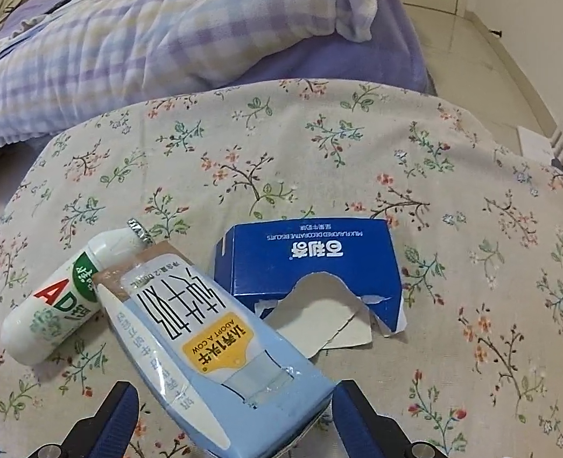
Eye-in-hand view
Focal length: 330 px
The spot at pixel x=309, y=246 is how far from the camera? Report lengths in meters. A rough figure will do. ~0.18 meters
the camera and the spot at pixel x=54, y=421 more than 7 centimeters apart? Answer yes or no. Yes
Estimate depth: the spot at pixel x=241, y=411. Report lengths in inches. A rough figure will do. ~4 inches
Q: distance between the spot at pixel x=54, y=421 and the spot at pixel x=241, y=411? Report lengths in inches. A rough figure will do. ~5 inches
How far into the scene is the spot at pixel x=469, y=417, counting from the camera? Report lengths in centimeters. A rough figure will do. ~14 centimeters
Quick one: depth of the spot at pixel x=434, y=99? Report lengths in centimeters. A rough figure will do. ~27 centimeters
